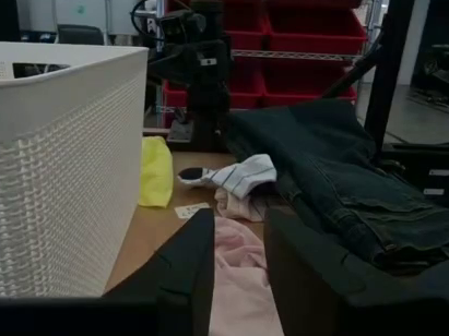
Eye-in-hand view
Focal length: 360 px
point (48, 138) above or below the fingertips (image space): Above
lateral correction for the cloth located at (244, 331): Right
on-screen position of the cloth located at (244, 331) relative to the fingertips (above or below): Below
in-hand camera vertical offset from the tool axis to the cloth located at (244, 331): 7 inches down
